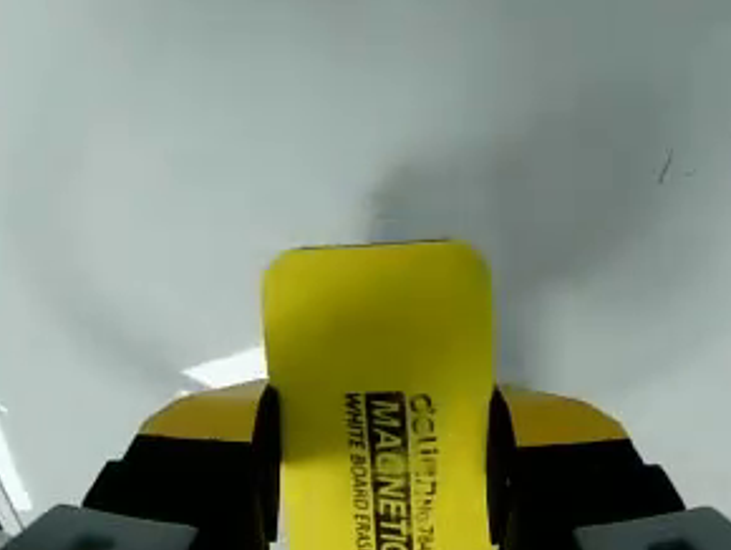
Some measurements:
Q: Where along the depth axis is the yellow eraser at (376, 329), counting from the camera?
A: 4.3 inches.
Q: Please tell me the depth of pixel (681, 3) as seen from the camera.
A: 6.5 inches.
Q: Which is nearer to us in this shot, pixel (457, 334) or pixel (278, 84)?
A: Pixel (457, 334).
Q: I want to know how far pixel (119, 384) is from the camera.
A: 7.8 inches.
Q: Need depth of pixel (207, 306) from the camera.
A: 7.5 inches.
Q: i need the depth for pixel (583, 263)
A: 7.0 inches.
